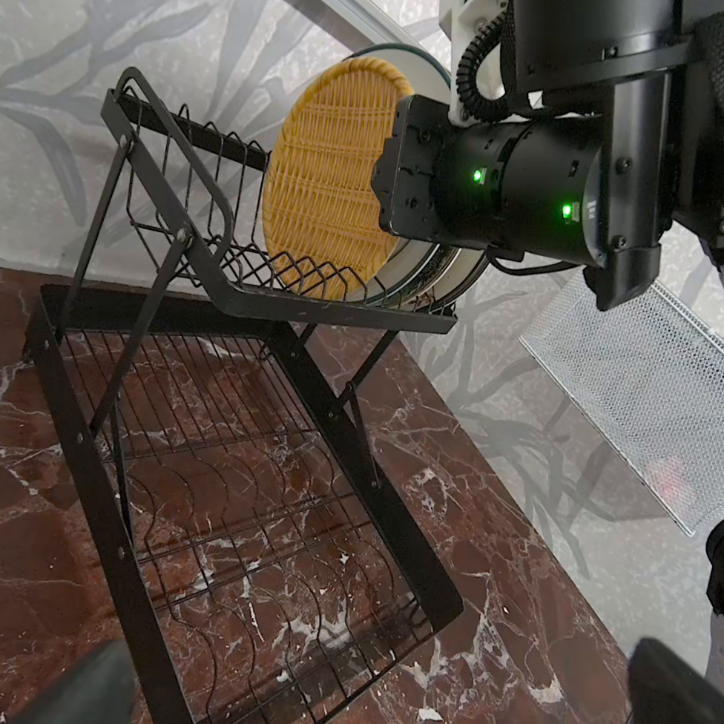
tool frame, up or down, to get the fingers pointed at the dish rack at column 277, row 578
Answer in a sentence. Move the gripper down.
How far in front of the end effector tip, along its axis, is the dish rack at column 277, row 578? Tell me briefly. Still 0.28 m.
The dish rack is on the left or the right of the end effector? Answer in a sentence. It's left for the dish rack.
